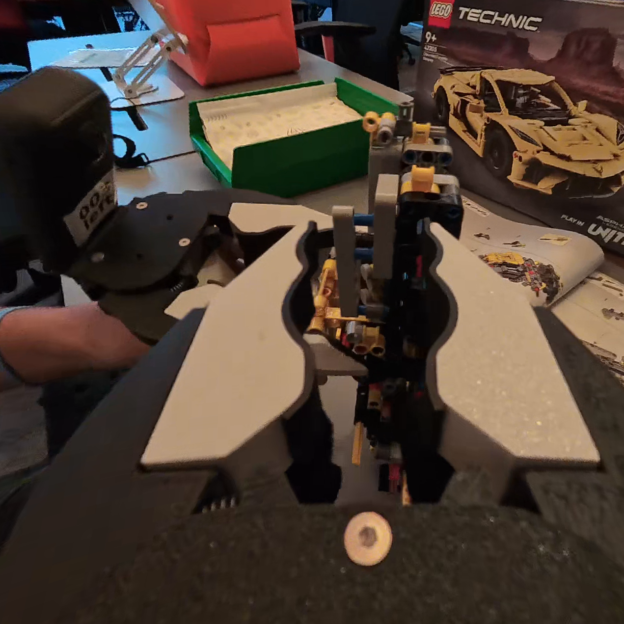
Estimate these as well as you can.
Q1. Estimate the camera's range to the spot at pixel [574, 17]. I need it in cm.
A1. 36.3 centimeters

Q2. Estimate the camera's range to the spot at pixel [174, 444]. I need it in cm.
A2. 7.2 centimeters

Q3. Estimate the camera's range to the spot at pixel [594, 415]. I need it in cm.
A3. 6.4 centimeters

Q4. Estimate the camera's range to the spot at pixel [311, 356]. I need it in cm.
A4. 8.3 centimeters

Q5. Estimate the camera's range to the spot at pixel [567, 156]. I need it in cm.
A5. 43.8 centimeters

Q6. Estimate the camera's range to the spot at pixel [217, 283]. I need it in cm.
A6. 23.2 centimeters

